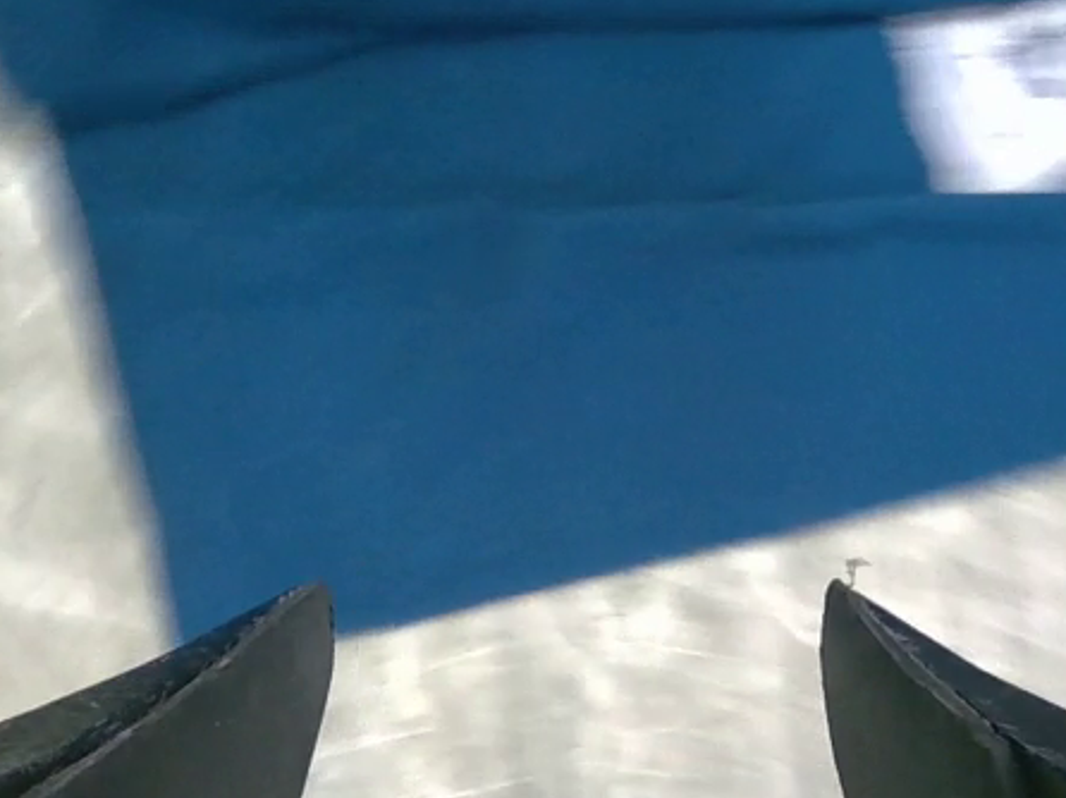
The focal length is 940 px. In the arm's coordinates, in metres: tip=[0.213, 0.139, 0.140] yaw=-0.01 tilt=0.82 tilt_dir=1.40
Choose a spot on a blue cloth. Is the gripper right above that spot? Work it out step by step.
Blue cloth: pixel (529, 254)
Where the gripper would land: (516, 524)
Offset right in the picture ≈ 0.004 m
Offset up in the picture ≈ 0.080 m
Picture right, in the arm's axes = (cos(yaw), sin(yaw)) = (cos(-0.01), sin(-0.01)) = (1.000, -0.010)
Picture up, in the arm's axes = (-sin(yaw), cos(yaw)) = (0.010, 1.000)
Move = offset right · picture right + offset up · picture up = 0.004 · (1.000, -0.010) + 0.080 · (0.010, 1.000) = (0.005, 0.080) m
New position = tip + move = (0.213, 0.139) + (0.005, 0.080) = (0.218, 0.219) m
Length of the move = √(0.005² + 0.080²) = 0.080 m
Lined up (within 0.02 m)? 0.080 ≥ 0.02, so no
